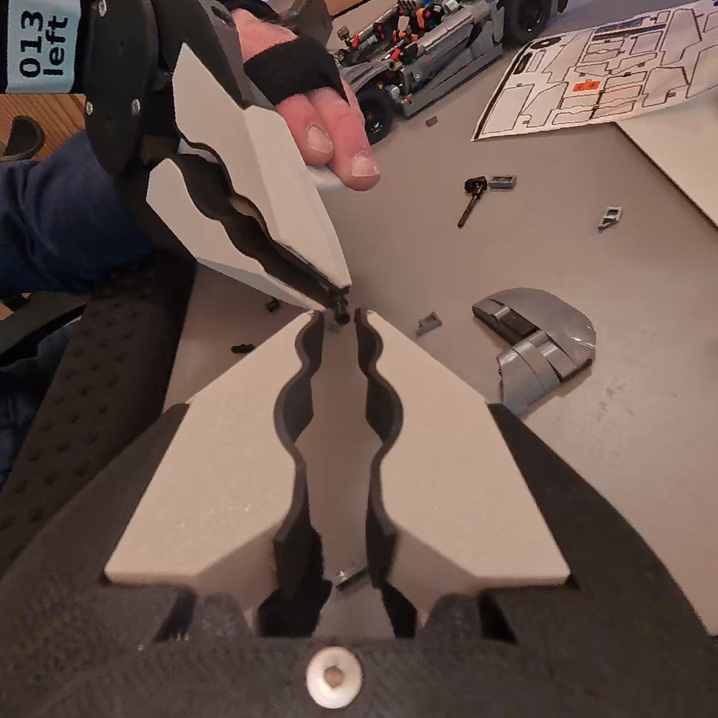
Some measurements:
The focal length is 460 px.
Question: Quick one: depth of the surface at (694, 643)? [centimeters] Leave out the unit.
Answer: 5.8

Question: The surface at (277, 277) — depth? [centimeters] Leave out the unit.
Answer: 15.3

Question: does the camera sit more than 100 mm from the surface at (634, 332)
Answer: yes

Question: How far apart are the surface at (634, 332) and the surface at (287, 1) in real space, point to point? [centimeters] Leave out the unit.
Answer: 73.4

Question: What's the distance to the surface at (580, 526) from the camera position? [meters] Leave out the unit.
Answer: 0.072

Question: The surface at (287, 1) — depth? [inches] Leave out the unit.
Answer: 26.8

